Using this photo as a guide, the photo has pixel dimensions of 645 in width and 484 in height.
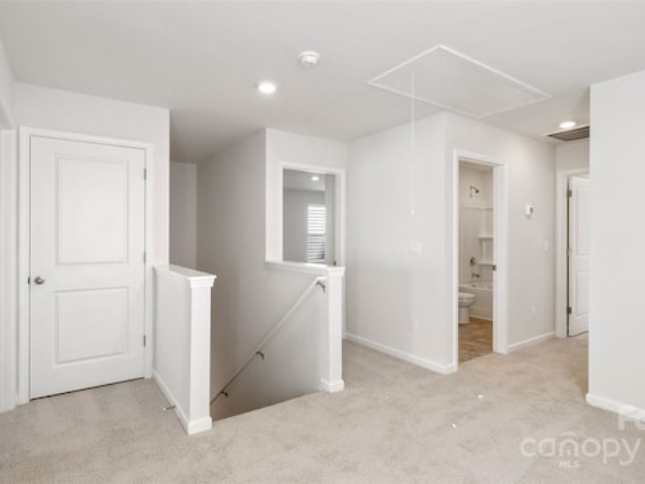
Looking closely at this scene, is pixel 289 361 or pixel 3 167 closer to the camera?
pixel 3 167

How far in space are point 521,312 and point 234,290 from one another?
335cm

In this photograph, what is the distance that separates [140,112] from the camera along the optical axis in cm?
359

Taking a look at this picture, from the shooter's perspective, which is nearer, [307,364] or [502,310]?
[307,364]

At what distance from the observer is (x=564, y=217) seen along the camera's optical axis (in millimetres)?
4860

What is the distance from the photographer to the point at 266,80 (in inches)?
118

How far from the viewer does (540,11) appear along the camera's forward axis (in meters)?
2.06

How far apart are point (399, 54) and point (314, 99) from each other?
1.01 m

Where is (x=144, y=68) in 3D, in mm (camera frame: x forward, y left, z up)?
(2809, 1209, 1177)

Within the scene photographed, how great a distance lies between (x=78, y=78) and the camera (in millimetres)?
2980

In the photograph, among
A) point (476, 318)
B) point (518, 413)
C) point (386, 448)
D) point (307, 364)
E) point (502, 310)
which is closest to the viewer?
point (386, 448)

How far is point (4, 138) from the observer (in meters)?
2.96

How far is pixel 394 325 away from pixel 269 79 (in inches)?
106

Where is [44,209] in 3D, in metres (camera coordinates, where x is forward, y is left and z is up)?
(3.19, 2.14, 0.25)

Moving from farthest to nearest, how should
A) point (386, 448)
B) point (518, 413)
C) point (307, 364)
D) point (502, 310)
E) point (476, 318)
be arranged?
point (476, 318)
point (502, 310)
point (307, 364)
point (518, 413)
point (386, 448)

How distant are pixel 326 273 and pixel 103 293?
6.06ft

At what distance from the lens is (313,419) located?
2757 mm

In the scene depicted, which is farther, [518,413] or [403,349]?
[403,349]

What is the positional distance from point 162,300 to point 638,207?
11.8ft

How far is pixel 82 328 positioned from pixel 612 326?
13.2 ft

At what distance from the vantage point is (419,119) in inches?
156

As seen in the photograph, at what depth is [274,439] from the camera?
97.8 inches

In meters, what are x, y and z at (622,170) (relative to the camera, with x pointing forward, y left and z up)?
(2.84, -2.11, 0.50)
